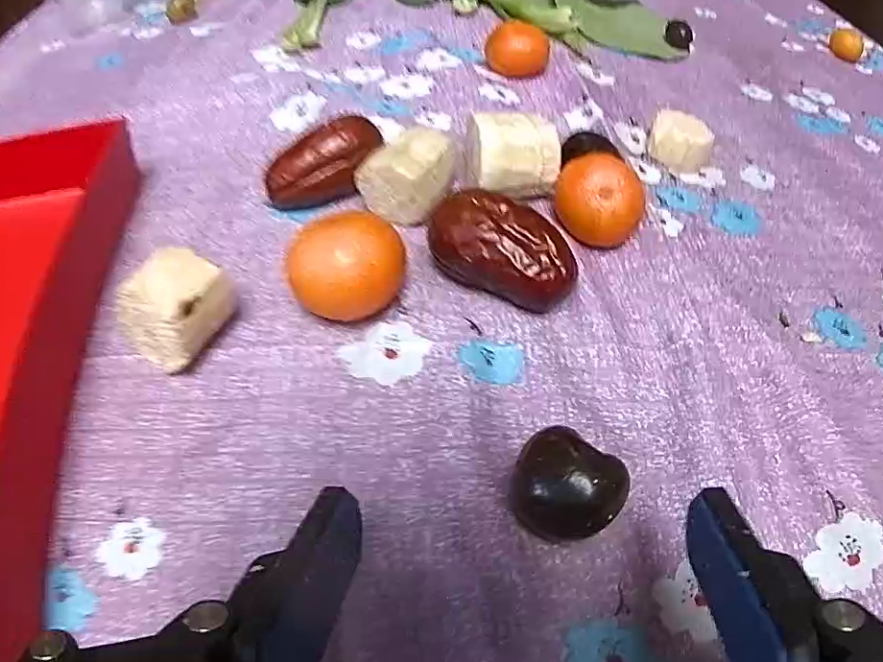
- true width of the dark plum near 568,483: 2.7 cm.
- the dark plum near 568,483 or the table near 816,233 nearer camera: The dark plum.
